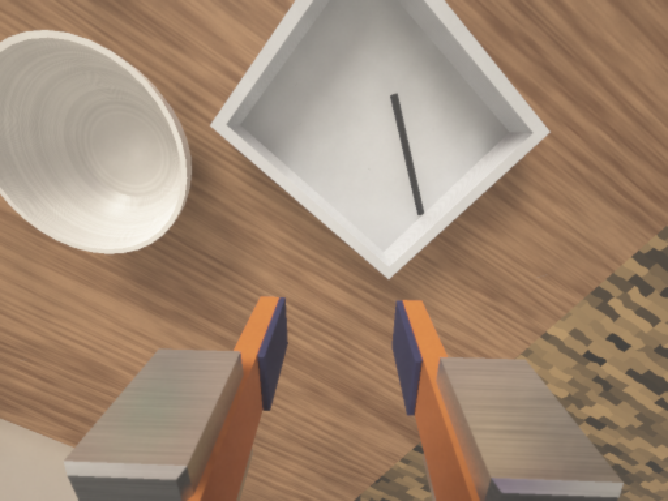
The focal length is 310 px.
Taking depth into account, the tray at x=352, y=125 and the bowl at x=88, y=144 are 18 centimeters apart.
The camera is separated from the bowl at x=88, y=144 by 20 centimeters.
Between the spot at pixel x=579, y=9 and the spot at pixel x=591, y=273, the one that comes first in depth is the spot at pixel x=579, y=9.
The tray at x=352, y=125 sits 20 centimeters from the camera.
The distance from the camera to the spot at pixel x=131, y=166 comes out to 21 centimeters.
